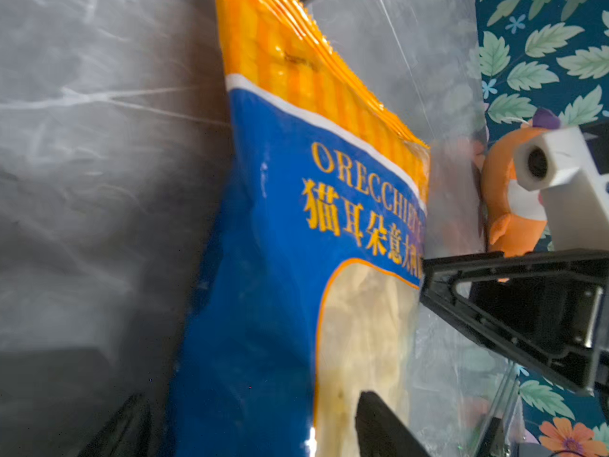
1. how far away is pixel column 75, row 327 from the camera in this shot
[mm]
87 mm.
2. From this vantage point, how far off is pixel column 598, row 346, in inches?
6.8 in.
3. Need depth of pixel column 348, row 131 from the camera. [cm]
13.5 cm.
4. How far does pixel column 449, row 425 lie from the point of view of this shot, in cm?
35.4 cm.
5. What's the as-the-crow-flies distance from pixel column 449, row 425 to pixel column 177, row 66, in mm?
395 mm.
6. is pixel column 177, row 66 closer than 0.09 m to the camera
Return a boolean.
False
